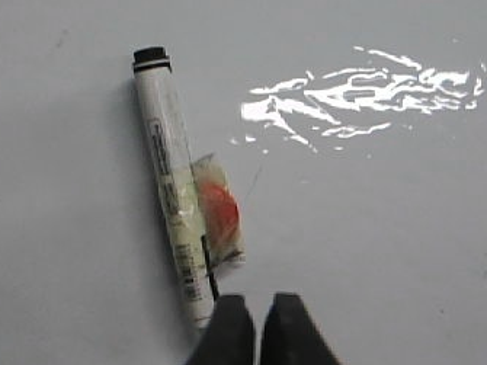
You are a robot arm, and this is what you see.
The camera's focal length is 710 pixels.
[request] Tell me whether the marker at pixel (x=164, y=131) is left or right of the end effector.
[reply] left
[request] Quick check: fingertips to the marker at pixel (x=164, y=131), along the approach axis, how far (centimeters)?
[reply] 17 centimeters
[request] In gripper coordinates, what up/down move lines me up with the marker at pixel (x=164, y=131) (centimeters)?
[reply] 2 centimeters down
